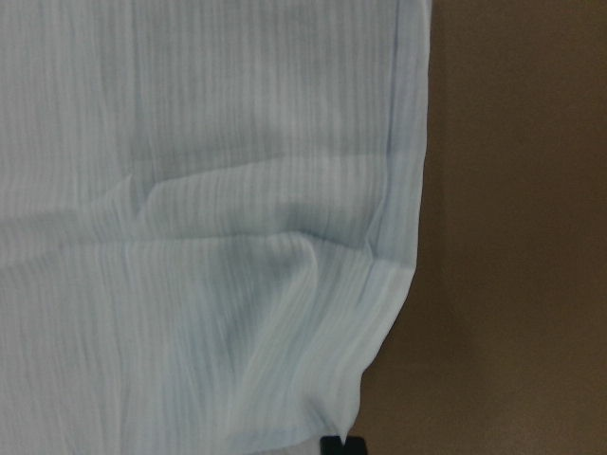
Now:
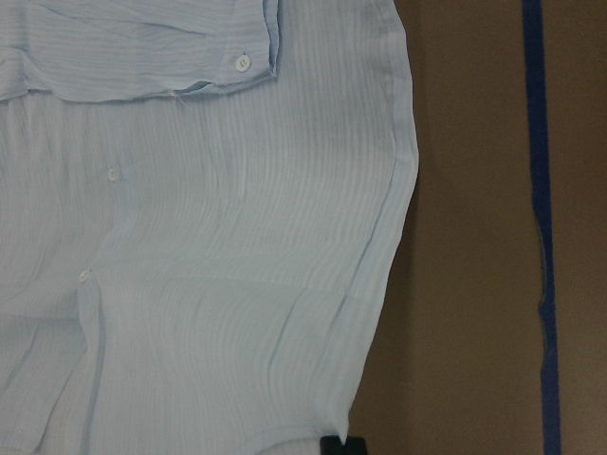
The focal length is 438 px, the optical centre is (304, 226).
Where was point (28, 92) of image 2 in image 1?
out of view
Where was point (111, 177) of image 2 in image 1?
out of view
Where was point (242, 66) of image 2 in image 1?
out of view
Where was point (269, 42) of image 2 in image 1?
out of view
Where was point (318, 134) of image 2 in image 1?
out of view
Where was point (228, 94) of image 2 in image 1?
out of view
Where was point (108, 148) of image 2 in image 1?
out of view
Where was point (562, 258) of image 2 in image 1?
out of view
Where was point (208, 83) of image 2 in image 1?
out of view
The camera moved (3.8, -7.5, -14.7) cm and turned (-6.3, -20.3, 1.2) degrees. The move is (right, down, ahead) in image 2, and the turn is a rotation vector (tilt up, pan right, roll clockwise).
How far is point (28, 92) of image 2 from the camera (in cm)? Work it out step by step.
Same point in image 1: out of view, so can't triangulate
Depth ~ 46.7 cm
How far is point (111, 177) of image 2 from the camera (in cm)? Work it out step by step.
Same point in image 1: out of view, so can't triangulate
Depth ~ 42.7 cm
